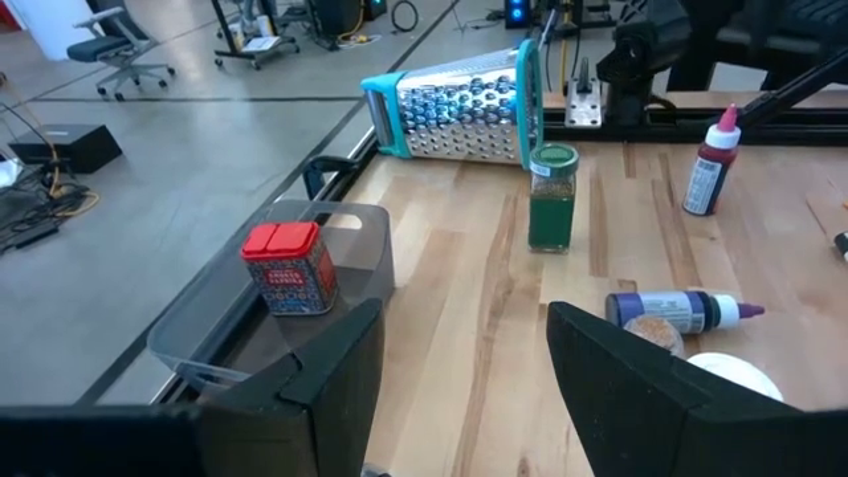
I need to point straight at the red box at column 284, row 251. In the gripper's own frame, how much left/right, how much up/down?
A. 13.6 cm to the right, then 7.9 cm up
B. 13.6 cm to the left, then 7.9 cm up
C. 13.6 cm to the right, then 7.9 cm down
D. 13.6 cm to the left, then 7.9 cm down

D

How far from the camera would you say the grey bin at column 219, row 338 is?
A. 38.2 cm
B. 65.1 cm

A

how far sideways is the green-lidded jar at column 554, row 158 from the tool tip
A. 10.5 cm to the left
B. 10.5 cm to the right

B

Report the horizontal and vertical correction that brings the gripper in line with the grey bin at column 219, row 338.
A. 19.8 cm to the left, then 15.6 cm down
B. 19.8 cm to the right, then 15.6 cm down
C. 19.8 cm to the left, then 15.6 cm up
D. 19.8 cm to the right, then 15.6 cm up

A

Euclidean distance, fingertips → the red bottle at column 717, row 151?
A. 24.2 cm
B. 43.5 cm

B

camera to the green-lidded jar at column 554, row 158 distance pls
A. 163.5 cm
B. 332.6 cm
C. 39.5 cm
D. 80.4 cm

C

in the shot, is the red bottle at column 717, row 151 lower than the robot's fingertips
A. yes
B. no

B

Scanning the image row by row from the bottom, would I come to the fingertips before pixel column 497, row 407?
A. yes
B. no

B

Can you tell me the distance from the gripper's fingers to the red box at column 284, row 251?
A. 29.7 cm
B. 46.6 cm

A

